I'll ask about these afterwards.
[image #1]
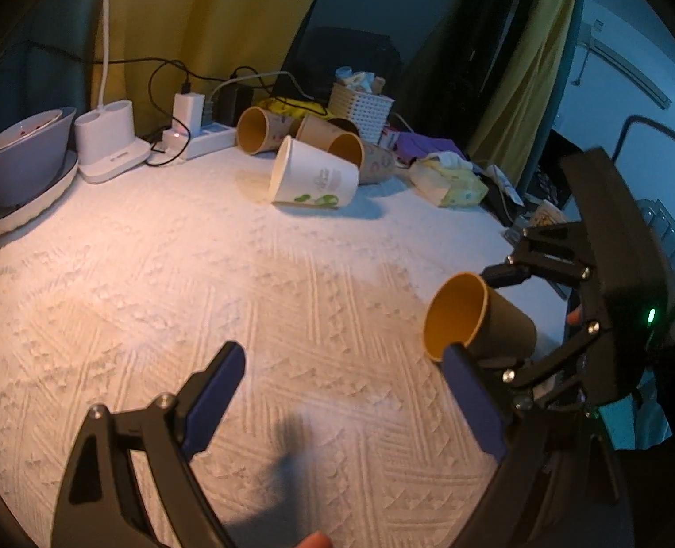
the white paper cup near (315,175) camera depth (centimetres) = 25
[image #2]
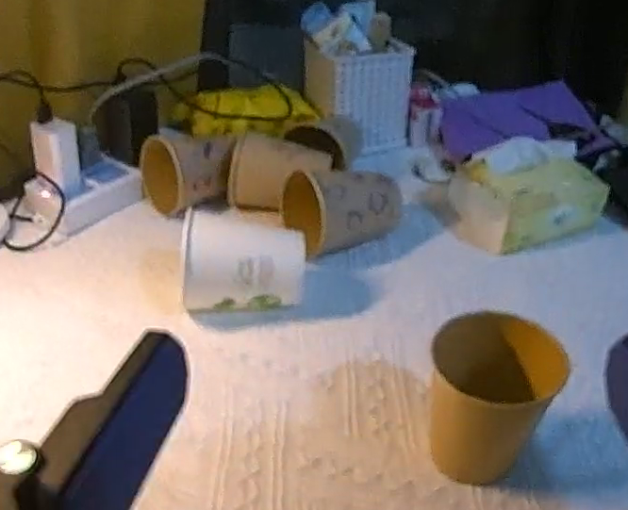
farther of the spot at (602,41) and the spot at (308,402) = spot at (602,41)
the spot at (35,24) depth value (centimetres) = 45
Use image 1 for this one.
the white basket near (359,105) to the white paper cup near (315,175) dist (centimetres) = 29
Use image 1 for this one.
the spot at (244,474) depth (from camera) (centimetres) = 10
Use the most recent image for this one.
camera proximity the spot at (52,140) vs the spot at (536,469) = spot at (536,469)
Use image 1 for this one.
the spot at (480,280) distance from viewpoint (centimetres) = 17
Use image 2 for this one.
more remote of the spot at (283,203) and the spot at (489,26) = spot at (489,26)
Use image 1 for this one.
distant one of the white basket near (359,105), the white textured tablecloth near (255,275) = white basket
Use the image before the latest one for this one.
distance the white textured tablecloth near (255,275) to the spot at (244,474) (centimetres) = 14
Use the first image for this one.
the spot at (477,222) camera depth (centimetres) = 41
